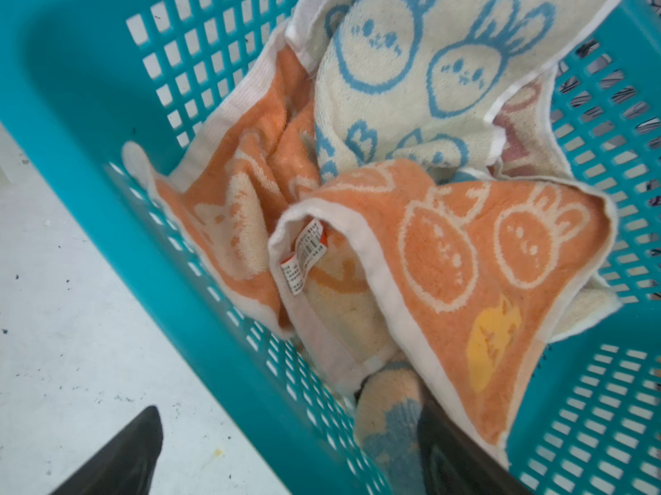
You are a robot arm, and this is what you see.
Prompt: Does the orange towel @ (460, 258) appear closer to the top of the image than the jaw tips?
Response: yes

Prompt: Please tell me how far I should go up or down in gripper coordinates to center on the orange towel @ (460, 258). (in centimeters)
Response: 3.3 cm up

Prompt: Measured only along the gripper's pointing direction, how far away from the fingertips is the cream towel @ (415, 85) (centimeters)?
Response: 12.3 cm

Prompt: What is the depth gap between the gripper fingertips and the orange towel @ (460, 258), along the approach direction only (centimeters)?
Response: 5.0 cm

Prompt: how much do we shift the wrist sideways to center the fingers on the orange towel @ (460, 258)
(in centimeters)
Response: 7.8 cm to the right

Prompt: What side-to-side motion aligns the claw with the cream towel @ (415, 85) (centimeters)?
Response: 7.5 cm to the right

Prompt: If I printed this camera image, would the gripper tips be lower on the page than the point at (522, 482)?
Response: no

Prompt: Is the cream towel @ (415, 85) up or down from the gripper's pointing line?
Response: up

